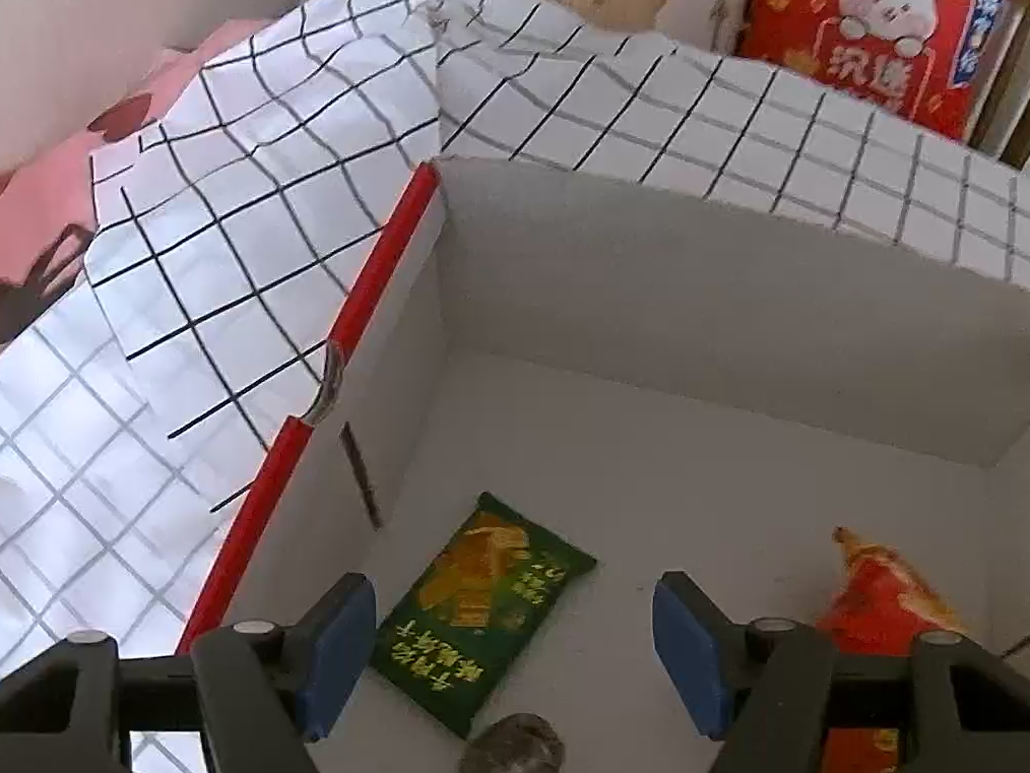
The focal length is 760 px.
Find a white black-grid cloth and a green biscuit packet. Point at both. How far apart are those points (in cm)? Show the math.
White black-grid cloth: pixel (244, 209), depth ≈ 37.5 cm
Green biscuit packet: pixel (463, 622), depth ≈ 26.9 cm
Gap in the image plane ≈ 22.1 cm
Depth gap = 37.5 − 26.9 = 10.6 cm
Straight-line distance = √(gap in the image plane² + depth gap²) = √(22.1² + 10.6²) = 24.5 cm
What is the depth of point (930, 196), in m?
0.422
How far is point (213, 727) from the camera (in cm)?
7.2
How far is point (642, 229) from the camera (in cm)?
27.4
